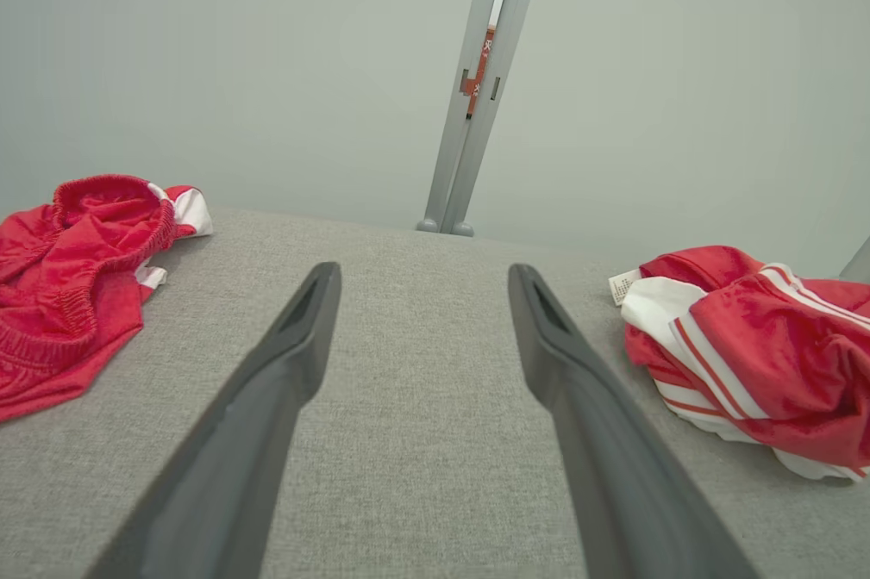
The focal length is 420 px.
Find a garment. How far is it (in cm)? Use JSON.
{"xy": [785, 364], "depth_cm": 22.3}
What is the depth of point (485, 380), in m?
0.272
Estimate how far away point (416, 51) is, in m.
0.622
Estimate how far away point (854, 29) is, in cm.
65.0
